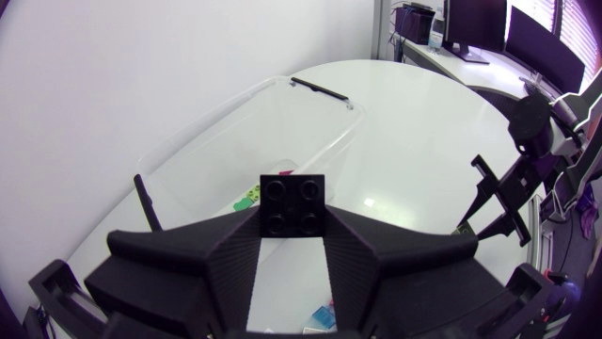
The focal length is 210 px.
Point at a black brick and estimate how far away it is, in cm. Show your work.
Pixel: (293, 204)
Edge pixels: (260, 206), (324, 206)
Size in the image = 324 − 260 = 64 px
Actual size ≈ 3.0 cm
Distance = focal length × actual size ÷ size in the image = 210 × 3.0 ÷ 64 = 9.8 cm
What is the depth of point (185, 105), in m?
0.500
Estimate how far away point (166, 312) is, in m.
0.030
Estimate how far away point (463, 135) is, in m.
0.455
